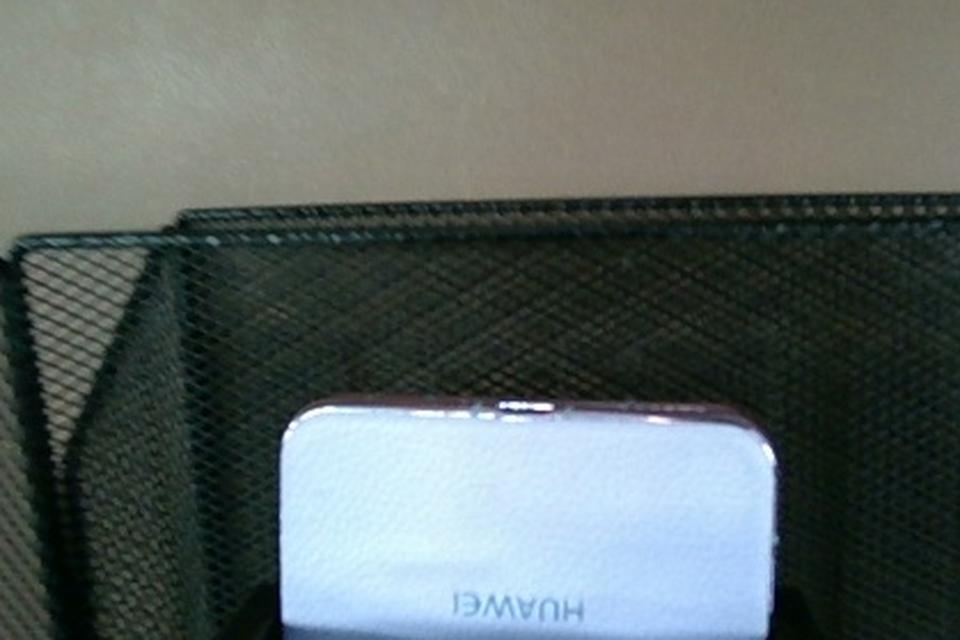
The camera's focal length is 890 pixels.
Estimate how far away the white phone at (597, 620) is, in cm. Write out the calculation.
Actual span ≈ 7.4 cm
Edges: (282, 620), (768, 620)
Span in the image = 768 − 282 = 486 px
Distance from the camera = focal length × actual span / span in the image = 890 × 7.4 / 486 = 13.6 cm
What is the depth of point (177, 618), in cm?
23.5
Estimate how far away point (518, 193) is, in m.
0.241
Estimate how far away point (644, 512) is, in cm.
13.2
